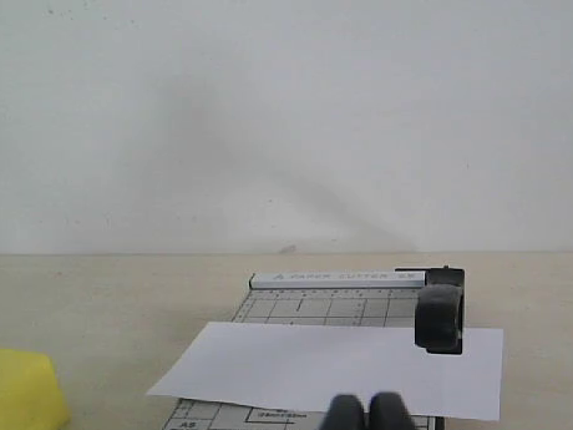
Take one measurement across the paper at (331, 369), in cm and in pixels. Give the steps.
Real span ≈ 24.2 cm
Opposite edges: (173, 366), (501, 374)
Apparent span = √((501 - 173)² + (374 - 366)²) = 328 px
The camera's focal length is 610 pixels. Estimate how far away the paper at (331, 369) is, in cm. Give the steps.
Distance = focal length · real span / apparent span = 610 · 24.2 / 328 = 45.0 cm
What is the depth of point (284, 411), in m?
0.41
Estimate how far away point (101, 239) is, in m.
0.77
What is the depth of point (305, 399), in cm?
41.6
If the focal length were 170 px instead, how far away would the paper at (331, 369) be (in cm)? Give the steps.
Distance = focal length · real span / apparent span = 170 · 24.2 / 328 = 12.5 cm
